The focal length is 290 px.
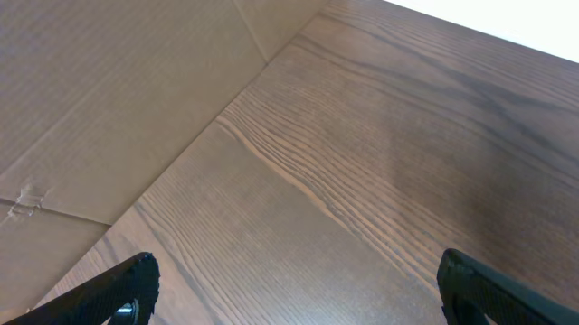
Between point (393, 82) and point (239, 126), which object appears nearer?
point (393, 82)

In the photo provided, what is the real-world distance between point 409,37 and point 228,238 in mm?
410

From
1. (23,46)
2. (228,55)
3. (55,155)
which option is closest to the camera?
(23,46)

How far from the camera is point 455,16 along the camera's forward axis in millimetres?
451

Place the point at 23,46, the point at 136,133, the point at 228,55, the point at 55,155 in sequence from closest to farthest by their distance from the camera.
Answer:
the point at 23,46
the point at 55,155
the point at 136,133
the point at 228,55

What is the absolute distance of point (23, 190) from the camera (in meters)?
0.35

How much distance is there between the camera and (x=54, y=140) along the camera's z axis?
0.34 metres

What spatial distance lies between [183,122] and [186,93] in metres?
0.05

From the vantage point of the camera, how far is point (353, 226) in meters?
0.36

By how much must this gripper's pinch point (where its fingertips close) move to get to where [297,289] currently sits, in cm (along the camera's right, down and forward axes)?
(0.8, 11.8, 25.6)

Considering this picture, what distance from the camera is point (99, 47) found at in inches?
12.76

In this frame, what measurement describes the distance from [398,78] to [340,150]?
0.468 feet

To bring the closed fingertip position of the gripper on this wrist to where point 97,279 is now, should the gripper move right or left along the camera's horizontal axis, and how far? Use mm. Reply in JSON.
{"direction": "left", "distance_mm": 48}

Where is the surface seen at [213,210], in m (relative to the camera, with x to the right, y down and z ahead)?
(-0.114, 0.070, 0.426)

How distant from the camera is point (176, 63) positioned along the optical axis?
0.40 meters

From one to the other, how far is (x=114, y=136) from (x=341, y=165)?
1.015 ft

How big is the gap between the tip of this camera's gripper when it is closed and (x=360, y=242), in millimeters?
278

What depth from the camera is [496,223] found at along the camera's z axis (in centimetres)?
32.2

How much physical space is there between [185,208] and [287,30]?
34.1 centimetres

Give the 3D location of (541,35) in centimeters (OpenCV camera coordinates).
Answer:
(34.1, -17.4, 39.7)

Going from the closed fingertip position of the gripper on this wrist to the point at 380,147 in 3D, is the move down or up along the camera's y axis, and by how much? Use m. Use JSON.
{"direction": "up", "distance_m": 0.054}

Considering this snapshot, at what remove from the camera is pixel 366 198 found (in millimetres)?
373

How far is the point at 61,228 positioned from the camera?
16.24 inches

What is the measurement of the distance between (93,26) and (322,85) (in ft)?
1.00

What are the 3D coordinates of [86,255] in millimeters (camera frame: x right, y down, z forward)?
(-321, 145, 455)
